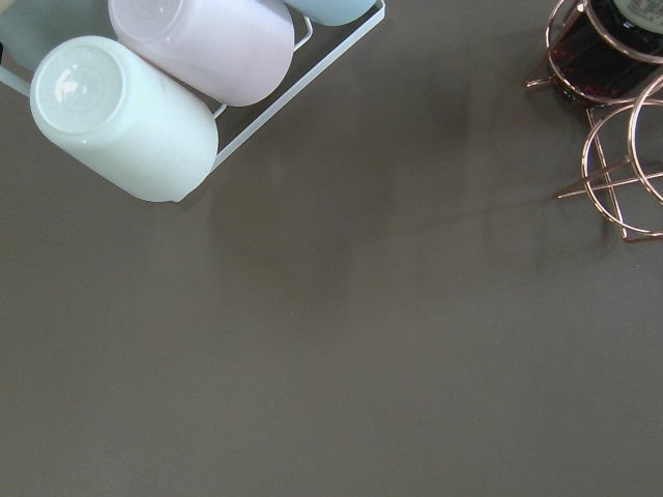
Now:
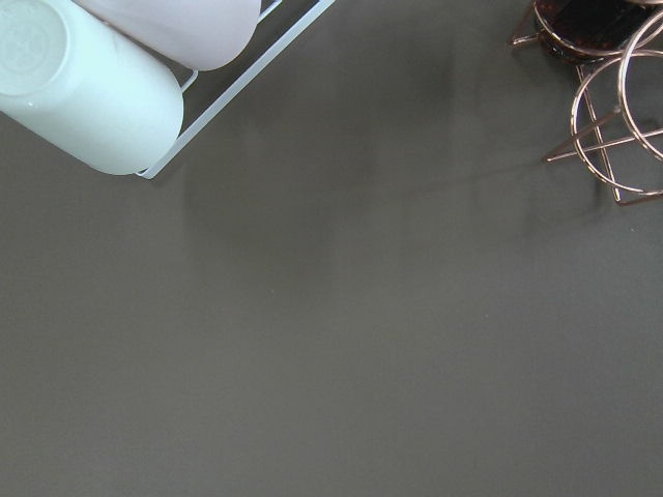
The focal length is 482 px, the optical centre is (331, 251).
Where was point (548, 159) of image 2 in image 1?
[559, 196]
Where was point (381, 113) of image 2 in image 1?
[400, 147]
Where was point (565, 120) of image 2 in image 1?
[575, 160]
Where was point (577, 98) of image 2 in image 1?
[588, 142]
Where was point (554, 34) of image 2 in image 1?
[566, 81]
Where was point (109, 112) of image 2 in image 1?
[154, 148]
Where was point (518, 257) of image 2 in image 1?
[528, 288]
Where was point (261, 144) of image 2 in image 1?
[285, 172]
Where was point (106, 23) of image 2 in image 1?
[155, 66]
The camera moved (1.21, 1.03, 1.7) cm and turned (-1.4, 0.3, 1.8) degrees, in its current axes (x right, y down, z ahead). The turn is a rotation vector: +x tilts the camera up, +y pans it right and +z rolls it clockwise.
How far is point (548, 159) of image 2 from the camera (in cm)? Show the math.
In image 1: (559, 196)
Lens distortion: small
Without the rotation = (559, 196) rotated by (1.4, -0.3, -1.8) degrees = (555, 177)
Disparity in y = 177 − 159 = 18 px
Pixels from centre = 177 − 251 = -74 px
Depth = (focal length × move down − pixels from centre × move ahead) / disparity = (482 × 1.03 − (-74) × 1.7) / 18 = (496.46 − (-125.8)) / 18 = 622.26 / 18 = 34.6 cm
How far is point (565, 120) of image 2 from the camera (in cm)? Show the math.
In image 1: (575, 160)
Lens distortion: small
Without the rotation = (575, 160) rotated by (1.4, -0.3, -1.8) degrees = (570, 140)
Disparity in y = 140 − 120 = 20 px
Pixels from centre = 140 − 251 = -111 px
Depth = (focal length × move down − pixels from centre × move ahead) / disparity = (482 × 1.03 − (-111) × 1.7) / 20 = (496.46 − (-188.7)) / 20 = 685.16 / 20 = 34.3 cm
